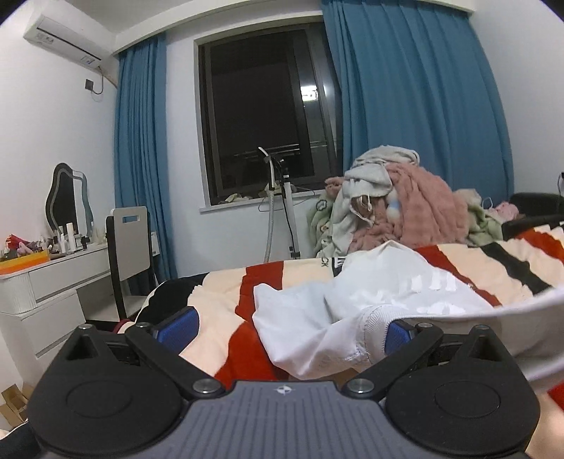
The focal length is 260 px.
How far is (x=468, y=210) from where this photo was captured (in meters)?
1.151

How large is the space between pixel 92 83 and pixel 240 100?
1240 millimetres

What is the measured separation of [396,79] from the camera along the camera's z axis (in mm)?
1472

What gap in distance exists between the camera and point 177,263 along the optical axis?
190.4cm

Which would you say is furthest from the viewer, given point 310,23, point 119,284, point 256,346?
point 310,23

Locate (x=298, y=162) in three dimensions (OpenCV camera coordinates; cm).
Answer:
(9.8, -61.3, 185.2)

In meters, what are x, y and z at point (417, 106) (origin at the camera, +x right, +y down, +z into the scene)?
(0.927, -0.980, 1.483)

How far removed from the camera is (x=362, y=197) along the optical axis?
3.936 feet

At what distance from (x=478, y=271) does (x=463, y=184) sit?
1.462 metres

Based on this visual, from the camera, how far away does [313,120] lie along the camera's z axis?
178.0 centimetres

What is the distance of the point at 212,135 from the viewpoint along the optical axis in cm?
183.0

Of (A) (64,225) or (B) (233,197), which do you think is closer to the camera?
(A) (64,225)

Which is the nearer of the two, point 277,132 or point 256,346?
point 256,346

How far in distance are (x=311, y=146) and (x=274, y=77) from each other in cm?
64.7

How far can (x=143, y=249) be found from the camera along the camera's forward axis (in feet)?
4.288

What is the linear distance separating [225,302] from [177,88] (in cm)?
197.6

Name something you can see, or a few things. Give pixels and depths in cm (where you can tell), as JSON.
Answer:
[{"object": "white dresser", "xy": [46, 282]}, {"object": "striped blanket", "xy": [219, 300]}, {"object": "white garment", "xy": [356, 311]}, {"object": "chair", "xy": [130, 247], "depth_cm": 117.9}]

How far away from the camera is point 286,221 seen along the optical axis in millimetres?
1598
